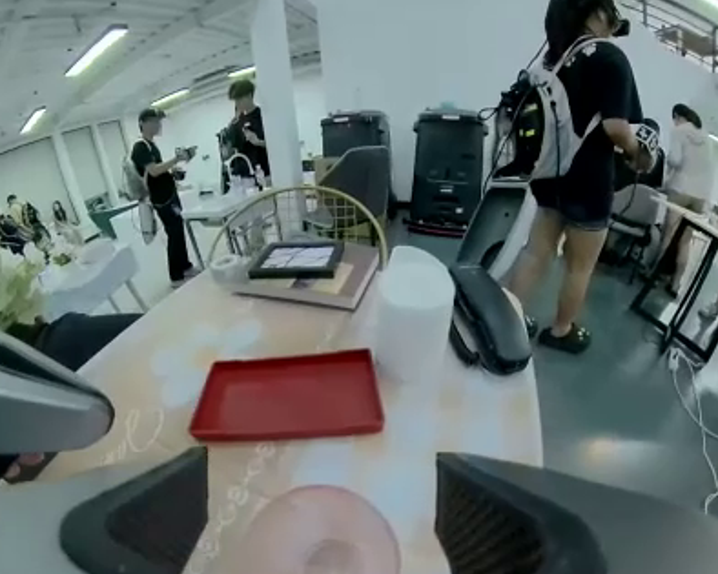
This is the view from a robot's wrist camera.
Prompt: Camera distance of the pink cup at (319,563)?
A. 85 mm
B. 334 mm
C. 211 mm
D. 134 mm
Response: D. 134 mm

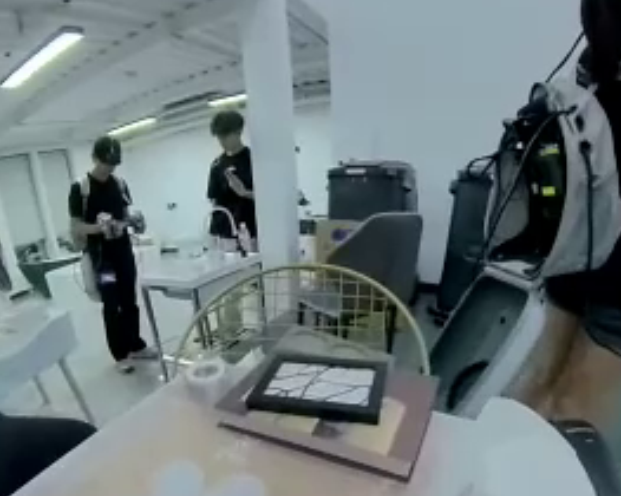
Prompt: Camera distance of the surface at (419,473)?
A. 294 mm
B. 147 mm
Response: A. 294 mm

